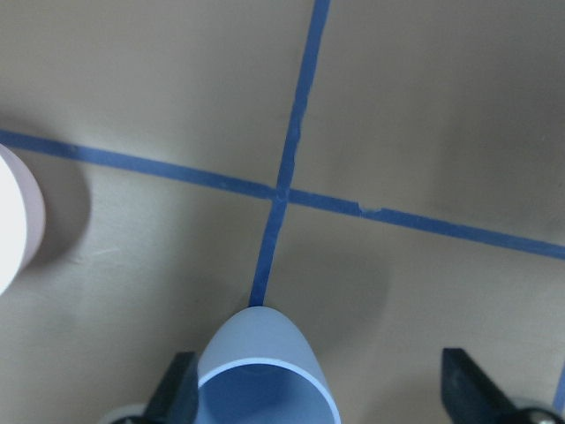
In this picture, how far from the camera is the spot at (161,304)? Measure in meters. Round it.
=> Close to 0.28 m.
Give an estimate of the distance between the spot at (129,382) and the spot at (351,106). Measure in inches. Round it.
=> About 10 in apart.
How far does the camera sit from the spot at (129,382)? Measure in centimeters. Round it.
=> The camera is 29 cm from the spot at (129,382).
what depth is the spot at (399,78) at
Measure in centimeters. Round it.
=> It's roughly 28 cm from the lens.
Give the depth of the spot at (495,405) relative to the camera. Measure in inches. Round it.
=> I'd say 4 in.
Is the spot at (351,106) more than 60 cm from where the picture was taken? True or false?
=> False.
